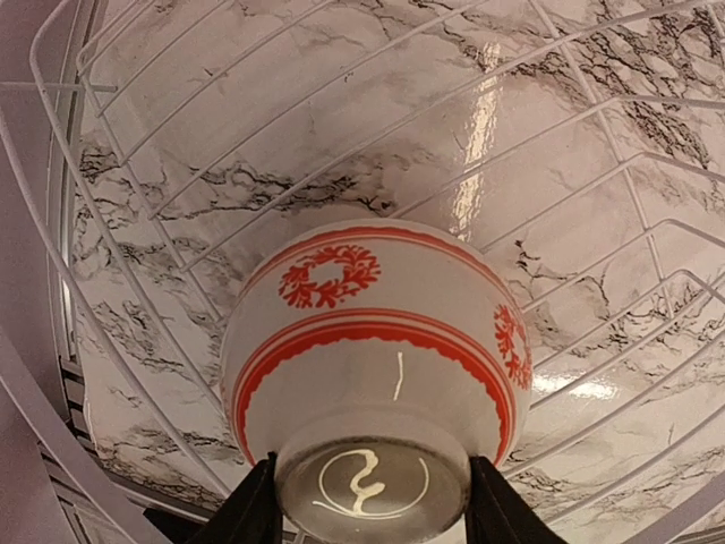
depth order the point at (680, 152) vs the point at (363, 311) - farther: point at (680, 152)
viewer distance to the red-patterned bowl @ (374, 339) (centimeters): 8.5
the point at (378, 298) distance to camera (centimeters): 9.1
